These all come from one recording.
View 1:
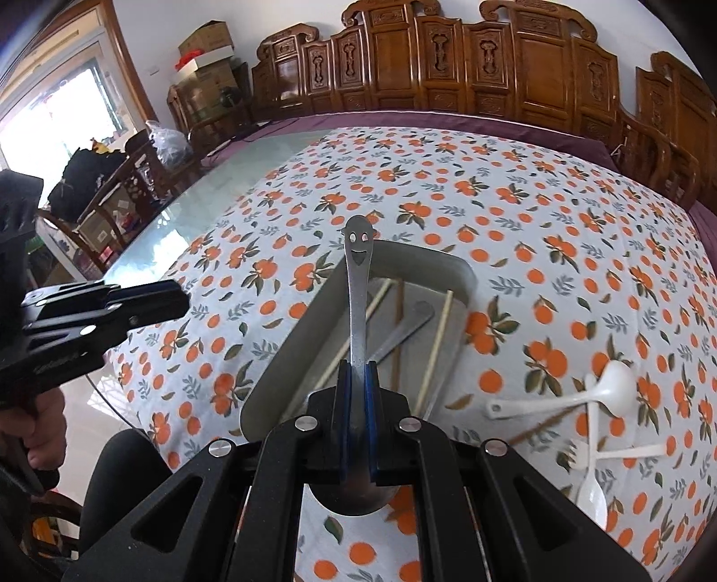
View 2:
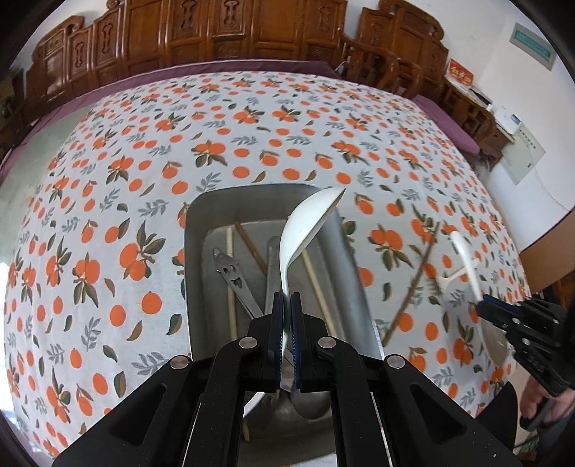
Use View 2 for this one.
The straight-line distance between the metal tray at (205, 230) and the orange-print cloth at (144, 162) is 6.6 inches.
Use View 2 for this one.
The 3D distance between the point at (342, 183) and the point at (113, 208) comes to 11.5 inches.
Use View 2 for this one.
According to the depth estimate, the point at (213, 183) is 9.5 inches from the camera.
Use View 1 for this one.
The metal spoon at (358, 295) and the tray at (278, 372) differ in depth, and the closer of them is the metal spoon.
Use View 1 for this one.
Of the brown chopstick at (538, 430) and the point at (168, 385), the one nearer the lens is the brown chopstick at (538, 430).
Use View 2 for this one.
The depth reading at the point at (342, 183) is 10.7 inches.
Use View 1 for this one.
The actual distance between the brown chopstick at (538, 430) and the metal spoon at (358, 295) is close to 7.1 inches.
